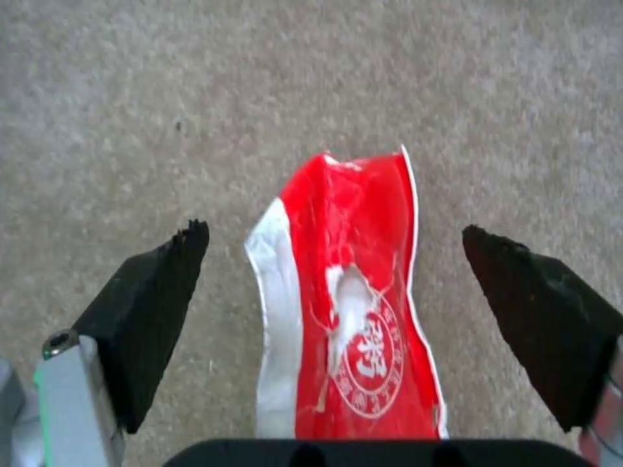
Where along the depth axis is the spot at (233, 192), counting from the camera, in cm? roughly 18.6 centimetres
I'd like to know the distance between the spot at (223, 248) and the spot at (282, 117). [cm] roughly 7.3 centimetres
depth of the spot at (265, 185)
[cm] roughly 18.8 centimetres
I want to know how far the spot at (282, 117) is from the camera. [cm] roughly 20.1 centimetres
